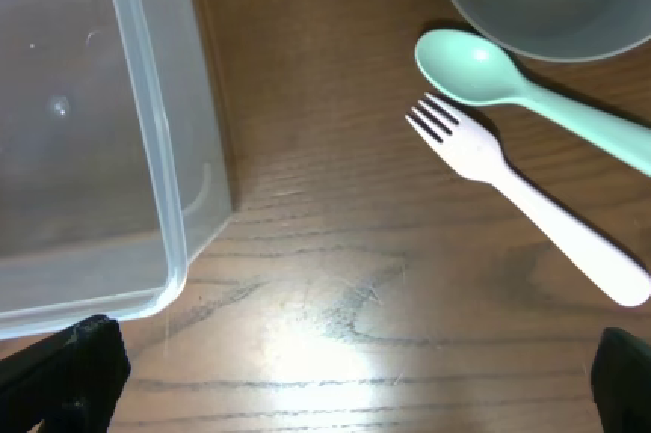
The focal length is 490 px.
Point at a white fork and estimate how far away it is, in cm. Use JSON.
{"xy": [465, 145], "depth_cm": 25.1}
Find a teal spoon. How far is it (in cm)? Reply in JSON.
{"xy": [465, 65], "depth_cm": 24.3}
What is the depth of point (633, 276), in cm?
25.6
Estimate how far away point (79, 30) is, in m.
0.262
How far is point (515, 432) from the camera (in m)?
0.278
